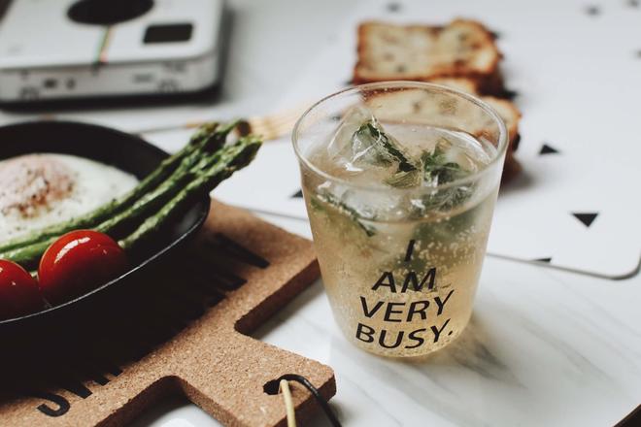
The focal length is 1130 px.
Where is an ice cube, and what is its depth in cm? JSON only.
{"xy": [371, 151], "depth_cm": 43.7}
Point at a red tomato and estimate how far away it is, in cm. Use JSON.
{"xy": [79, 265], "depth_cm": 45.5}
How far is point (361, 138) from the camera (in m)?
0.441
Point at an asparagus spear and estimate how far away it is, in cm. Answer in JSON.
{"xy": [196, 188], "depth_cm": 49.1}
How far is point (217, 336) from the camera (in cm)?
45.9
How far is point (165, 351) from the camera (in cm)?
45.5
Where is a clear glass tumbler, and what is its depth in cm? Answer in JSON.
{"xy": [401, 208], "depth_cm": 40.6}
